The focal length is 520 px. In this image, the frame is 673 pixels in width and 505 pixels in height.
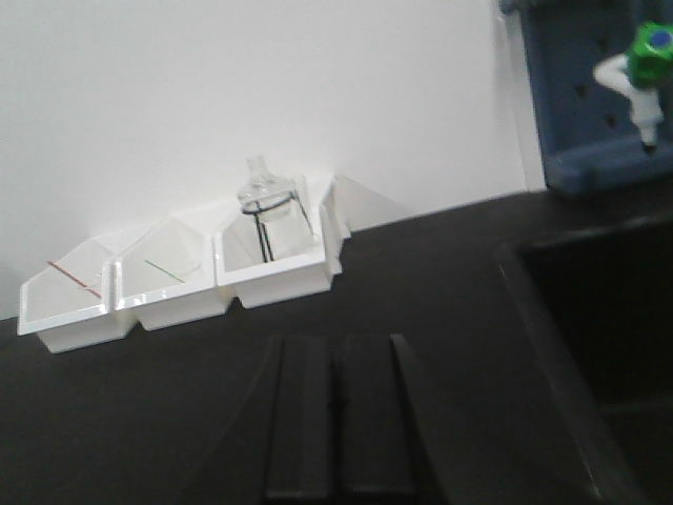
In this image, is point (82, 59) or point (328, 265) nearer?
point (328, 265)

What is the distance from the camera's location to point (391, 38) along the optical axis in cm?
77.1

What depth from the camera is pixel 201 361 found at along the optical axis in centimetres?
63.3

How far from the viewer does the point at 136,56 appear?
822 millimetres

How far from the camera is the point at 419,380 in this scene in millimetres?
97

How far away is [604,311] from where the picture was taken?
0.653 m

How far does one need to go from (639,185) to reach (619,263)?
0.467ft

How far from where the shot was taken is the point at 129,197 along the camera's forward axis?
0.916 metres

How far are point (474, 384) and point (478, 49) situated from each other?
516 mm

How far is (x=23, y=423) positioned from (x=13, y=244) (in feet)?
1.538

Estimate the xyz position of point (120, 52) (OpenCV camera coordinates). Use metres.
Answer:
(-0.341, -0.290, 0.823)

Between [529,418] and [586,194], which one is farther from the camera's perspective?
[586,194]

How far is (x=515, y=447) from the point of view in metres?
0.376

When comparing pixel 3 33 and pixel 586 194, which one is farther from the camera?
pixel 3 33

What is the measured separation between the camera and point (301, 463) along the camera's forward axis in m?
0.076

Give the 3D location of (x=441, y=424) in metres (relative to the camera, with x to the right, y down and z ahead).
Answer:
(0.016, 0.030, 0.082)

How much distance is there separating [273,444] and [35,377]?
0.798 meters

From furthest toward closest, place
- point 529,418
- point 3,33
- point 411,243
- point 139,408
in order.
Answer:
1. point 3,33
2. point 411,243
3. point 139,408
4. point 529,418

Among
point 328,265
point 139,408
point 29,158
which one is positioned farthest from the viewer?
point 29,158

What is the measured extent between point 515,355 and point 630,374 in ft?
1.011

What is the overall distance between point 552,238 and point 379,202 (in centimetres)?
30.0

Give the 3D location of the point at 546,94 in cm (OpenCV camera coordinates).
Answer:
(29.9, -20.3, 74.9)

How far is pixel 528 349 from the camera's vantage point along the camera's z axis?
471 mm
